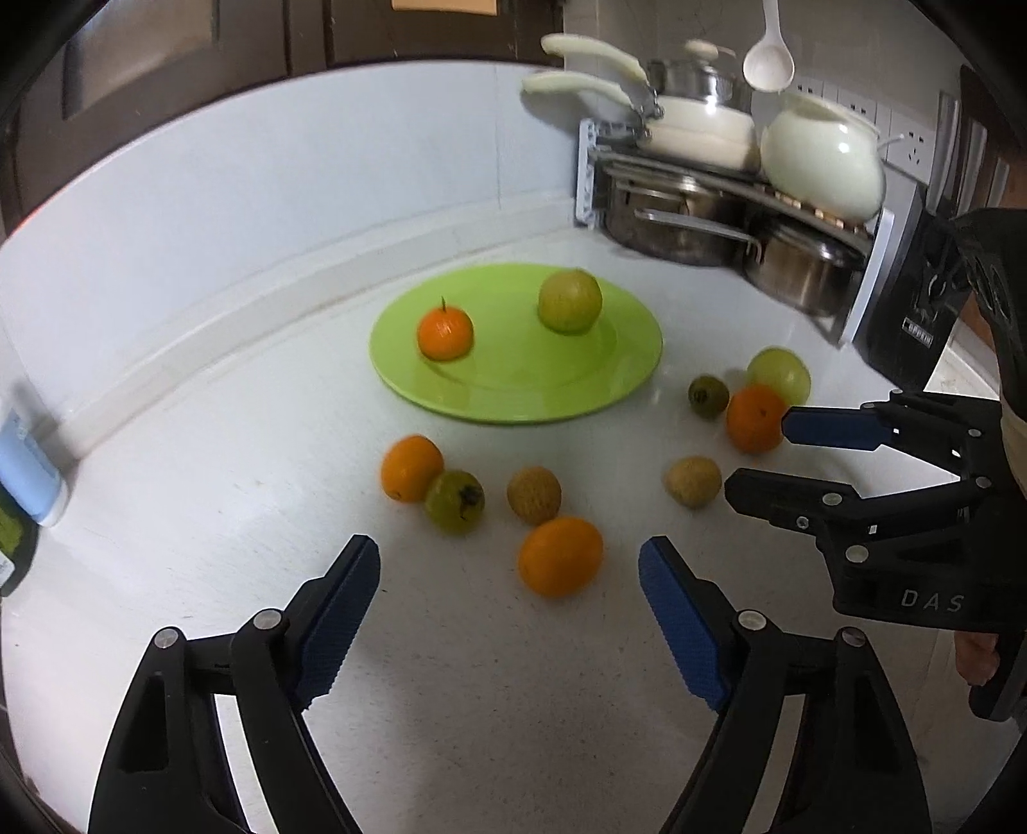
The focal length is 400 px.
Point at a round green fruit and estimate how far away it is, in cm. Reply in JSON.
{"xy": [570, 302], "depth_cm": 27.4}
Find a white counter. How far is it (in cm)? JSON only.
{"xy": [193, 565], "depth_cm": 16.6}
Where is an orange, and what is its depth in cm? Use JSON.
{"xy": [560, 555], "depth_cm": 15.2}
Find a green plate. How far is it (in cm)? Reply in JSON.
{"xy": [514, 398], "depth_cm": 23.4}
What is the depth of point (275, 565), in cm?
17.2
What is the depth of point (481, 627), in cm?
15.5
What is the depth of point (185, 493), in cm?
20.1
